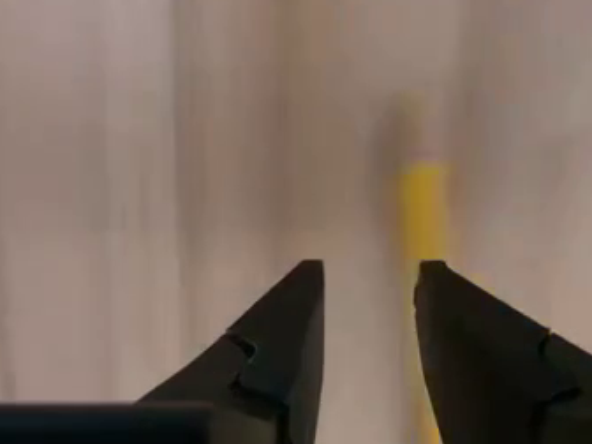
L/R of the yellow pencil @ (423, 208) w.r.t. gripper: right
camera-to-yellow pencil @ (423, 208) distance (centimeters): 12.4
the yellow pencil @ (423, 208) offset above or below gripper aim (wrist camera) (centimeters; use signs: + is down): -0.7
